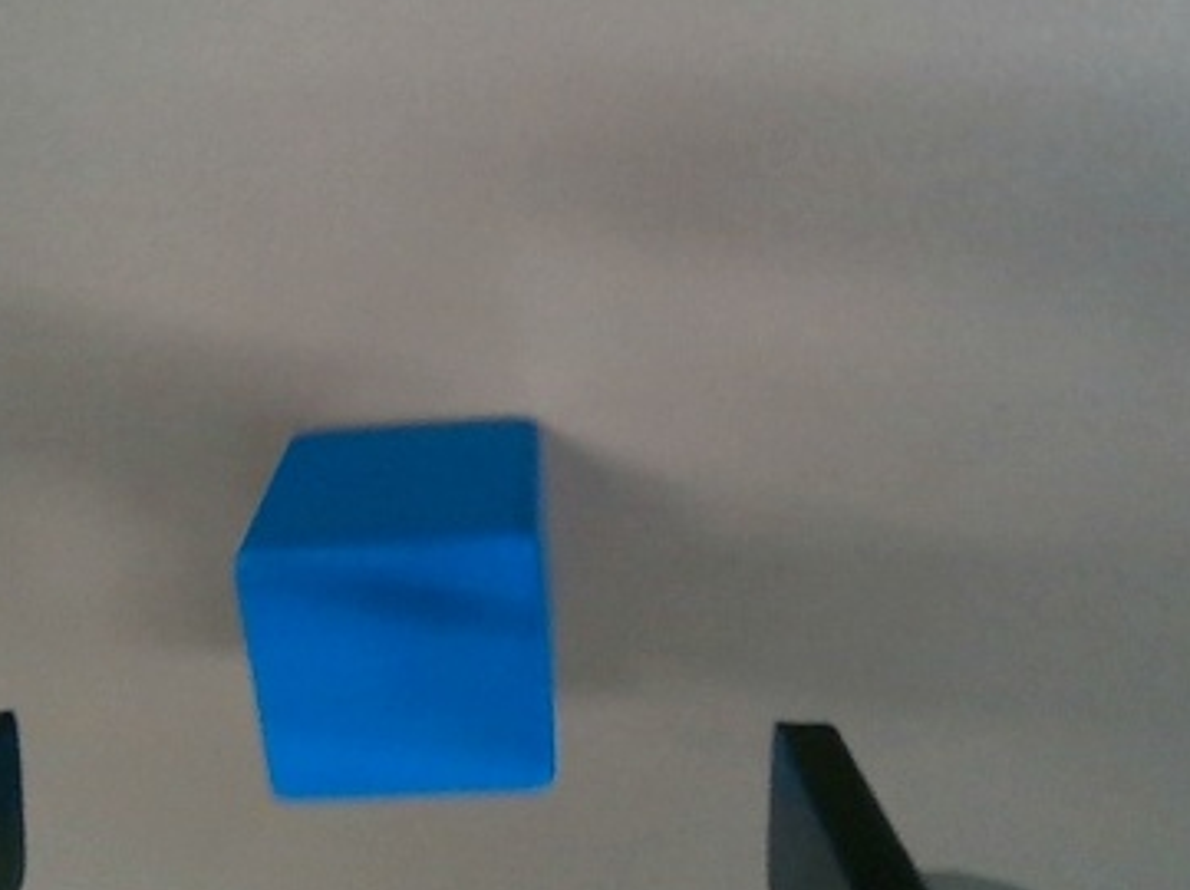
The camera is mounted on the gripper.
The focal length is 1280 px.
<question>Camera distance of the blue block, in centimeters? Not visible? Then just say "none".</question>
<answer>around 20.8 centimetres</answer>
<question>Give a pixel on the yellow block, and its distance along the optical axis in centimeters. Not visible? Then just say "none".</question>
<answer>none</answer>
